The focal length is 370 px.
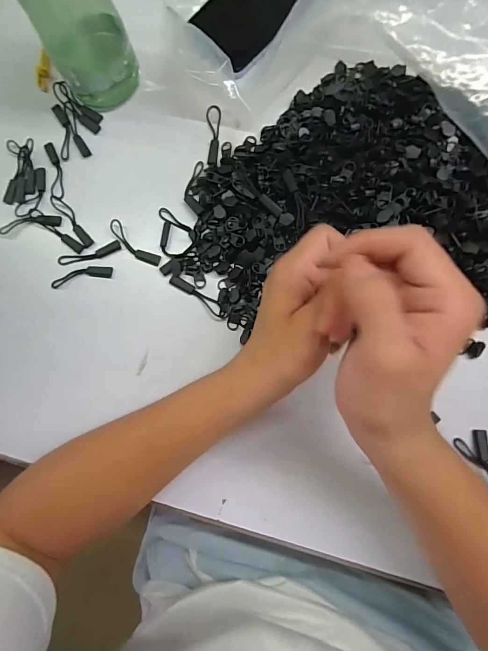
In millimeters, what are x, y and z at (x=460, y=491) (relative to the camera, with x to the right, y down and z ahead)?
(122, 94, 215)

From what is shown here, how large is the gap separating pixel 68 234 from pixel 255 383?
0.24 m

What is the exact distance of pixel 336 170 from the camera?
31.7 centimetres

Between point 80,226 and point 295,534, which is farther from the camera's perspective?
point 80,226

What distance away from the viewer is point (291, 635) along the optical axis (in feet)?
0.96

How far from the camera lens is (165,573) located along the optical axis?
1.237ft

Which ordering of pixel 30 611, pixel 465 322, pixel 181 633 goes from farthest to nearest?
pixel 181 633 > pixel 30 611 > pixel 465 322

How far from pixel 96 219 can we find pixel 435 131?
1.051ft

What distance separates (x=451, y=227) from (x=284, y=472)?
0.792ft

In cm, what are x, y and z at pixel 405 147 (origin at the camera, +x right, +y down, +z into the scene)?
(13.5, -15.0, 31.3)

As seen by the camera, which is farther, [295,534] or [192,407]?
[295,534]

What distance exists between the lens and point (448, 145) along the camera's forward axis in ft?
1.09

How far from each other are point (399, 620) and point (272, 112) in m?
0.49

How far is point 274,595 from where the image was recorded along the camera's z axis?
32.6 cm

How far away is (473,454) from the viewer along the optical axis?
29.9cm

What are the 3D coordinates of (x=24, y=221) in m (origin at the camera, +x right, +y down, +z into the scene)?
(-0.217, -0.102, 0.346)

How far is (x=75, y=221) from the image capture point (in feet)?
1.12

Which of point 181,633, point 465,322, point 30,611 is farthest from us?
point 181,633

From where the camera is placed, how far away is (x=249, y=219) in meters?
0.32

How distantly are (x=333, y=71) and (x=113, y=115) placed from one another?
0.22 m

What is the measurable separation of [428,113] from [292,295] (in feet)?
0.79

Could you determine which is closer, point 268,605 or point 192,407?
point 192,407

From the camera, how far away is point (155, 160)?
346 millimetres
